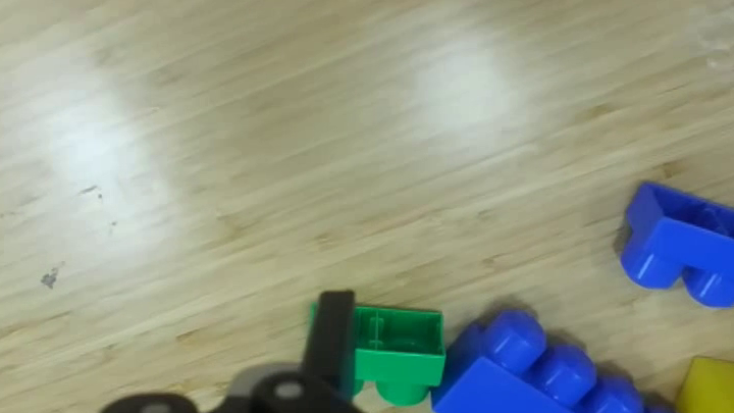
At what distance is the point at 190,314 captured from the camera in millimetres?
358

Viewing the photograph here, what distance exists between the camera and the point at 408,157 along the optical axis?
0.324 meters

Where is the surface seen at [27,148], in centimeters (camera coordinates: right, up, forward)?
(-14.2, 2.4, 32.8)

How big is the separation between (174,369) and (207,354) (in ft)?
0.061

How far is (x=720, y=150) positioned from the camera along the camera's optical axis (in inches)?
12.62

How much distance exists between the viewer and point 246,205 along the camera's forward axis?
33.5 centimetres

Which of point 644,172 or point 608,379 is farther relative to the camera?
point 608,379

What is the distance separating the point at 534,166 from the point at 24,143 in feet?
0.710

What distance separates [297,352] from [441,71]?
0.153 metres

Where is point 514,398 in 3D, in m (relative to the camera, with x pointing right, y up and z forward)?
(0.068, -0.088, 0.338)

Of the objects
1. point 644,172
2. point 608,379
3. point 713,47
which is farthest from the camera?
point 608,379

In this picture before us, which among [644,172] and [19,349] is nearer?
[644,172]

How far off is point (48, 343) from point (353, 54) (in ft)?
0.659

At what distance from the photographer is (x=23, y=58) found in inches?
12.35

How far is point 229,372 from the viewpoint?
37.1 cm

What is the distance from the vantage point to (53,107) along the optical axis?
32.1cm

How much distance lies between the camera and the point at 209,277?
0.349 m

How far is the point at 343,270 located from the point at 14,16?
0.168 metres

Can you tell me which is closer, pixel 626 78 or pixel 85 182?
pixel 626 78

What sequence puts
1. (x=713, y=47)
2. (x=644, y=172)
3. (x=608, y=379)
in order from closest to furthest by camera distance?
(x=713, y=47)
(x=644, y=172)
(x=608, y=379)

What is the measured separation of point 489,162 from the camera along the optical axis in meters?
0.325

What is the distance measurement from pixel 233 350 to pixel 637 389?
20.5cm

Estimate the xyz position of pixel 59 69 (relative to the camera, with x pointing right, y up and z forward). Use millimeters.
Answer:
(-123, 55, 315)
